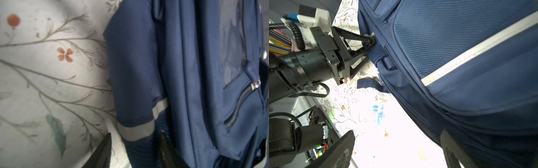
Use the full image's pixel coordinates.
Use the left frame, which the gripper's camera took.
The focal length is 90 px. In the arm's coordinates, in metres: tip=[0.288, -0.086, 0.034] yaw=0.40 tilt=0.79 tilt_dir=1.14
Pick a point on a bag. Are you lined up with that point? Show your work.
Bag: at (189, 73)
Spot straight below the gripper: (133, 138)
Offset right in the picture ≈ 0.032 m
Offset up in the picture ≈ 0.059 m
Picture right, in the arm's axes = (cos(yaw), sin(yaw)) = (cos(0.40), sin(0.40)) = (0.921, 0.389)
Picture up, in the arm's axes = (-sin(yaw), cos(yaw)) = (-0.389, 0.921)
Move = offset right * picture right + offset up * picture up = 0.032 * (0.921, 0.389) + 0.059 * (-0.389, 0.921) = (0.007, 0.067) m
Target = tip + move = (0.288, -0.086) + (0.007, 0.067) = (0.295, -0.019) m
Distance to move = sqrt(0.007^2 + 0.067^2) = 0.067 m
Lined up (within 0.02 m)? 0.067 >= 0.02, so no
